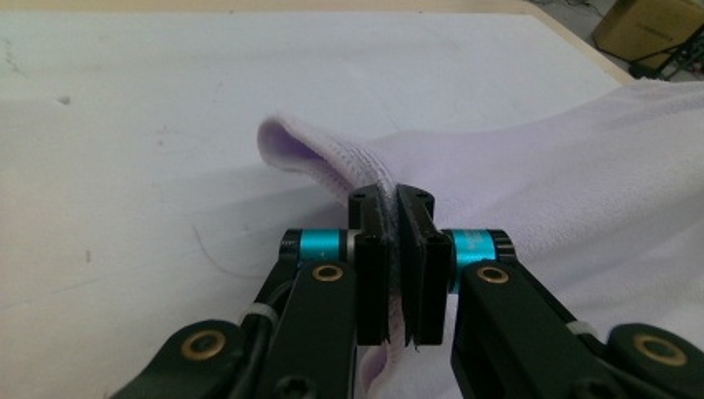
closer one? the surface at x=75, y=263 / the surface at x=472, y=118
surface at x=75, y=263
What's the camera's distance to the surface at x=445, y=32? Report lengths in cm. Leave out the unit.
37.0
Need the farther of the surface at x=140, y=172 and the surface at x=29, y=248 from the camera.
surface at x=140, y=172
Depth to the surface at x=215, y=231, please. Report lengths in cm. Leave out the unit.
17.2
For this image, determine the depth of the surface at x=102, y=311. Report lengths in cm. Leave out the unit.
13.9
